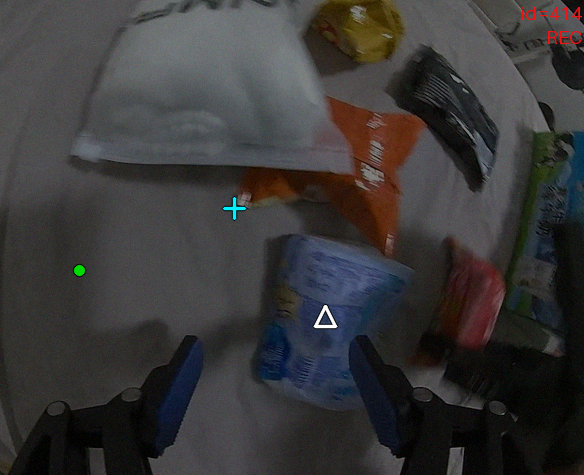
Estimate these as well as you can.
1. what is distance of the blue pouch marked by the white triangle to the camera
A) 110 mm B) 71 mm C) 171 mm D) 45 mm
A
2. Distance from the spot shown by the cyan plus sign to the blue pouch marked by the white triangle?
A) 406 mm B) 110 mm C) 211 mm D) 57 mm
D
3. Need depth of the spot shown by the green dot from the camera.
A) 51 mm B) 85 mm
B
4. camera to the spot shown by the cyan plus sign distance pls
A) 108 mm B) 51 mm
A
